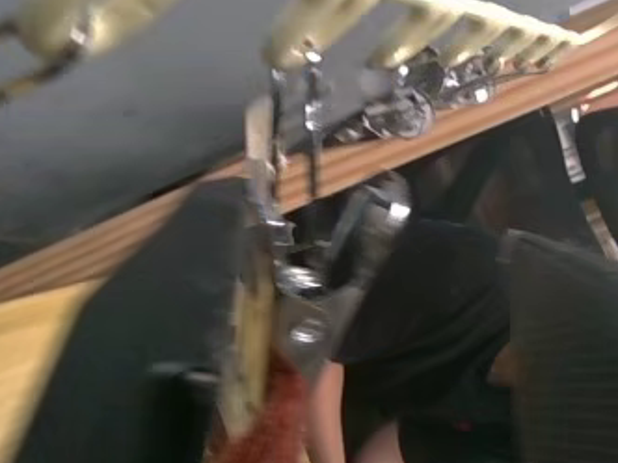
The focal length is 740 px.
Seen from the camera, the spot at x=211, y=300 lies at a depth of 3 in.
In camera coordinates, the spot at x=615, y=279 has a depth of 3 in.
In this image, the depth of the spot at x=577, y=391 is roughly 3 in.
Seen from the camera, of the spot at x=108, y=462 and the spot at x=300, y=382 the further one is the spot at x=300, y=382.
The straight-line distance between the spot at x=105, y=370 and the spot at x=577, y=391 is 2 in.
